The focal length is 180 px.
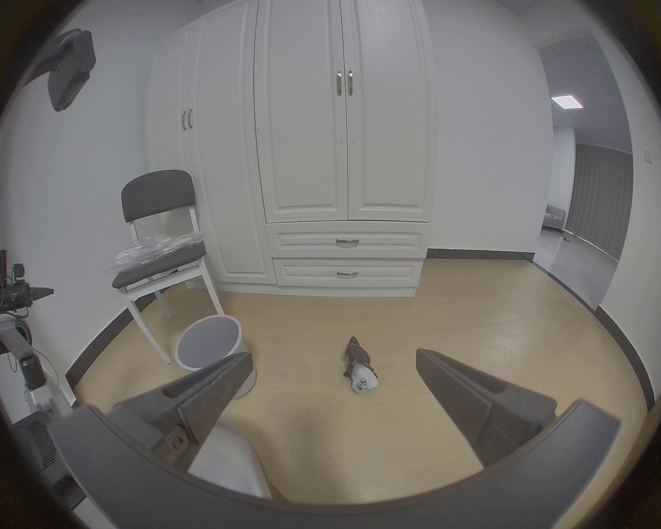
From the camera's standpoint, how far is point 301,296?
1.043 m

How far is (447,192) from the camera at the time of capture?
3.856 ft

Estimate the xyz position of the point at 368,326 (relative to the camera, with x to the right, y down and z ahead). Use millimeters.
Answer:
(183, 290, 813)

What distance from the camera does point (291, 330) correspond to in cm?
80.6

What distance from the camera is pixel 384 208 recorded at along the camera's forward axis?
0.764 m

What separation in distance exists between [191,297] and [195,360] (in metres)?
0.741

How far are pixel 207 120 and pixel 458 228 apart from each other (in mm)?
1852

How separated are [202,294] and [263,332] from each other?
629 mm

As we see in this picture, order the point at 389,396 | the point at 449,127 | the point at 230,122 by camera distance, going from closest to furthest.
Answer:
the point at 389,396 < the point at 230,122 < the point at 449,127

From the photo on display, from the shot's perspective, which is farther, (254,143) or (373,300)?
(373,300)

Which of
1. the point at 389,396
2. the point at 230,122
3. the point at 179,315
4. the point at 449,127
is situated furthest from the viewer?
the point at 449,127

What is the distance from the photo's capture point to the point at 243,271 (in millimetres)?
992

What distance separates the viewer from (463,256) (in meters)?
1.391

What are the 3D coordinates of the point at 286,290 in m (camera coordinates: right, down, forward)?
(-0.262, 0.151, 1.036)

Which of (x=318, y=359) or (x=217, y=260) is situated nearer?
(x=318, y=359)

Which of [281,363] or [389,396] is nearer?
[389,396]

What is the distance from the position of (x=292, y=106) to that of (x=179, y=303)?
130.2cm

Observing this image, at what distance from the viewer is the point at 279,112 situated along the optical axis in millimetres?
597

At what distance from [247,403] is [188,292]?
99.6 centimetres

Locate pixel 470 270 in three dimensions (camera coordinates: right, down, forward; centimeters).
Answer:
(112.5, 4.2, 121.5)

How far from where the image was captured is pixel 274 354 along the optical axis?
2.235 ft

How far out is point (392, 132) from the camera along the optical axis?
60.7 cm

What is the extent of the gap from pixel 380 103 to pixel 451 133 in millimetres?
860
